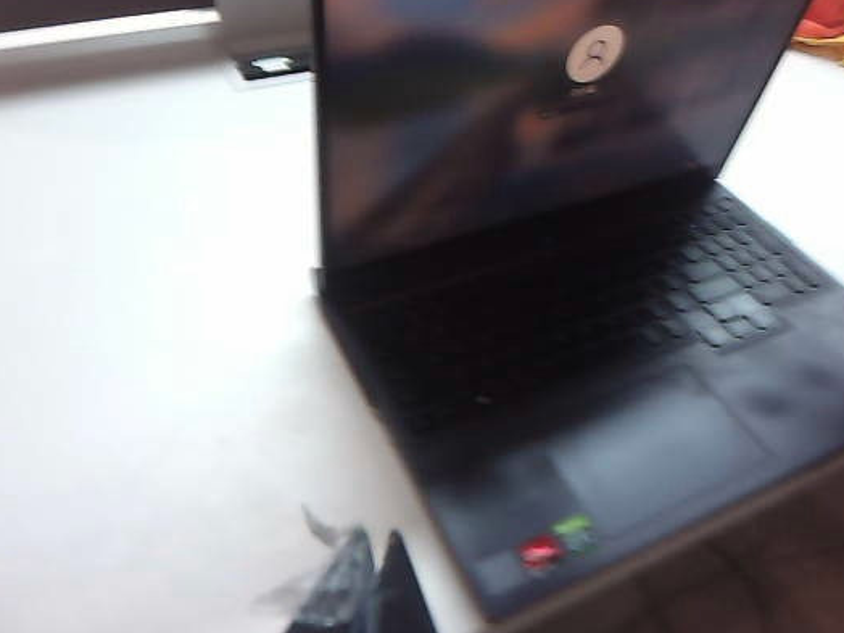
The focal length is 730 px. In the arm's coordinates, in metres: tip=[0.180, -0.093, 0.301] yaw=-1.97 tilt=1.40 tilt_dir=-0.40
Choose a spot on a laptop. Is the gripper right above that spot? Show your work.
Laptop: at (596, 355)
Spot straight below the gripper: below the picture
Gap right in the picture ≈ 0.111 m
Gap up in the picture ≈ 0.282 m
Picture right, in the arm's axes = (cos(yaw), sin(yaw)) = (cos(-1.97), sin(-1.97)) = (-0.389, -0.921)
Picture up, in the arm's axes = (-sin(yaw), cos(yaw)) = (0.921, -0.389)
Move = gap right × picture right + gap up × picture up = 0.111 × (-0.389, -0.921) + 0.282 × (0.921, -0.389) = (0.217, -0.212) m
Goal = tip + move = (0.180, -0.093) + (0.217, -0.212) = (0.397, -0.305) m
Distance to move = √(0.217² + (-0.212)²) = 0.303 m
Lined up (within 0.02 m)? 0.303 ≥ 0.02, so no
